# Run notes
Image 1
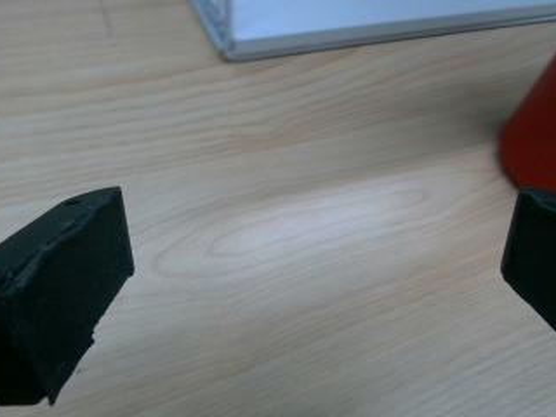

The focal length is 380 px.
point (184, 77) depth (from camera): 0.227 meters
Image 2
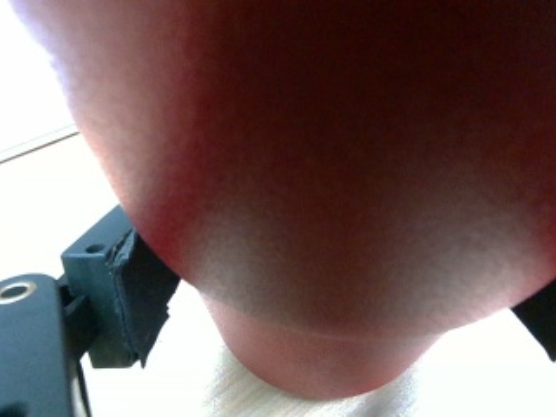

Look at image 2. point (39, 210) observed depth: 0.159 meters
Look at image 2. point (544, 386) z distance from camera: 0.109 meters
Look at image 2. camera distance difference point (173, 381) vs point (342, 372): 0.041 meters
